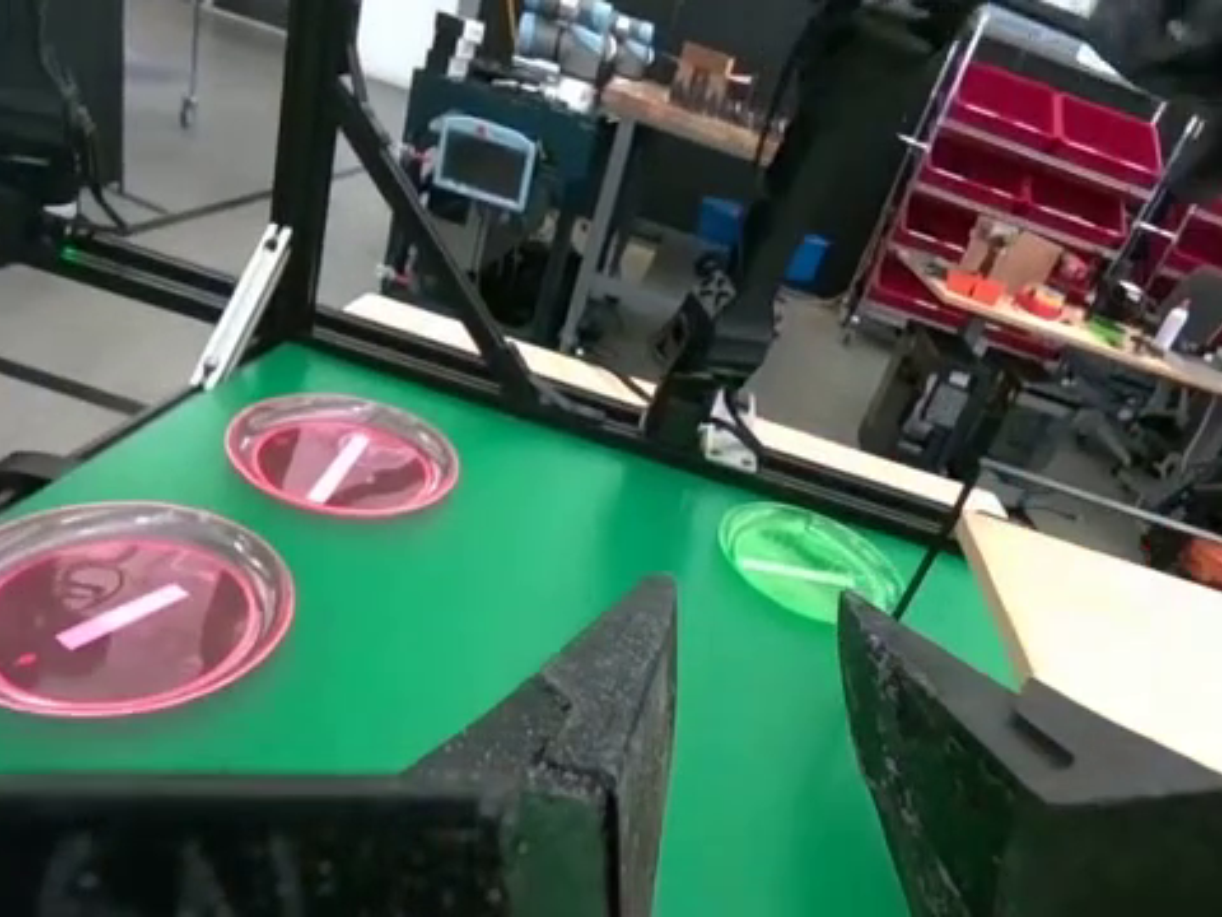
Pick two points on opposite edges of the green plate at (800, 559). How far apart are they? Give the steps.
True size ≈ 14.6 cm
Edges: (724, 523), (893, 607)
Size in the image = √((893 − 724)² + (607 − 523)²) = 189 px
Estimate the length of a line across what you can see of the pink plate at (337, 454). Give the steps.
True size ≈ 15.2 cm
Edges: (230, 457), (456, 457)
Size in the image = 456 − 230 = 226 px
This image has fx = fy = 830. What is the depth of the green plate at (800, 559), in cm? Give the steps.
Depth = focal length × true size / size in the image = 830 × 14.6 / 189 = 64.1 cm
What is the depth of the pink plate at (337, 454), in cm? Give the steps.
Depth = focal length × true size / size in the image = 830 × 15.2 / 226 = 55.8 cm
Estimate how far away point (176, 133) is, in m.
4.08
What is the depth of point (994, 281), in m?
3.06
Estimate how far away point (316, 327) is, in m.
0.74
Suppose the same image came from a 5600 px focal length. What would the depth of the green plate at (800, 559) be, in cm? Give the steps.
Depth = focal length × true size / size in the image = 5600 × 14.6 / 189 = 432.6 cm
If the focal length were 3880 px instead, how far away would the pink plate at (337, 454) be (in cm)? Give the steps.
Depth = focal length × true size / size in the image = 3880 × 15.2 / 226 = 261.0 cm
